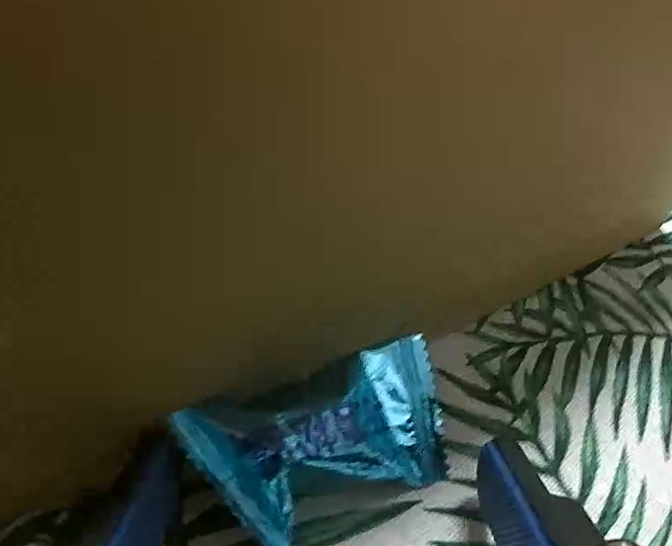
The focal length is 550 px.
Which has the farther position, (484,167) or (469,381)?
(469,381)

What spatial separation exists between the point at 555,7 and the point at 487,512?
0.103 metres

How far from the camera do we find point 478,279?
14.3 centimetres

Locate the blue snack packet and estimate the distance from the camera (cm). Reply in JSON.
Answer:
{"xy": [330, 435], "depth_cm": 11.7}

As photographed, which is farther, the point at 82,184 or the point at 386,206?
the point at 386,206

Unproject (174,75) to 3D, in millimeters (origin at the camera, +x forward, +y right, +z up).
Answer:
(58, -18, 23)

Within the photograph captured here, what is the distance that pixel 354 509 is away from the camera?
123mm

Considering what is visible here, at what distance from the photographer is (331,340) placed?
0.409ft

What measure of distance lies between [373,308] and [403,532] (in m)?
0.055

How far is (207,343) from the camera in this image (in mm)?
100

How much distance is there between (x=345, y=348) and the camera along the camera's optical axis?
0.132 meters

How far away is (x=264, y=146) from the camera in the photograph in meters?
0.073

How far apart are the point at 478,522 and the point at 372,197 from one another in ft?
0.281

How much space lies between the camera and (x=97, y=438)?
4.07 inches

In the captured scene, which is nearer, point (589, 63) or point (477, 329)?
point (589, 63)

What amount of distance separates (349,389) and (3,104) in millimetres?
96

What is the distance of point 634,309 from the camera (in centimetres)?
17.6

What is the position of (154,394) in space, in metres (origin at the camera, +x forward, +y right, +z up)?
(0.103, -0.036, -0.024)
